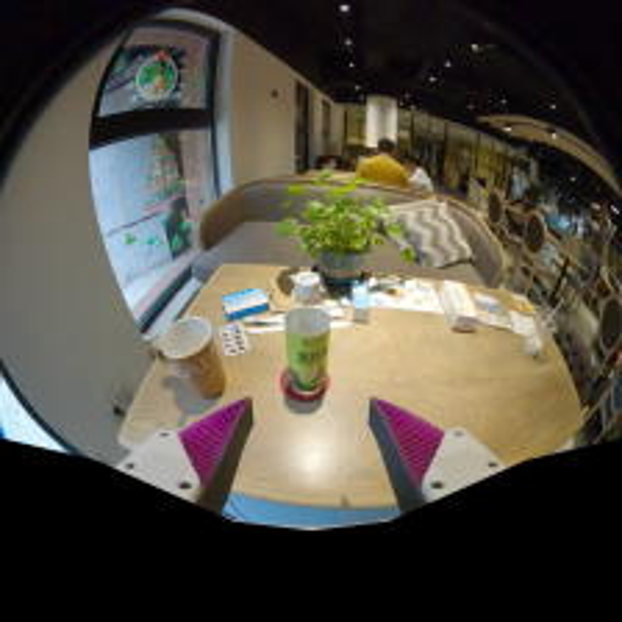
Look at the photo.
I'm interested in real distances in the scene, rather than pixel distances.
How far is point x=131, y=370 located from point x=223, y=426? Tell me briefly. Best guess: 40.2 inches.
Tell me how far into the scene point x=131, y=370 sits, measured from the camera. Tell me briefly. Point x=131, y=370 sits about 31.3 inches away.
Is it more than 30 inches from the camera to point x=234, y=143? yes
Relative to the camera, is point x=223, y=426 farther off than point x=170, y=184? no
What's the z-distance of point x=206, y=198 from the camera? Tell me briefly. 59.6 inches or so.
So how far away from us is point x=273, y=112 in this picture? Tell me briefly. Estimated at 77.7 inches.
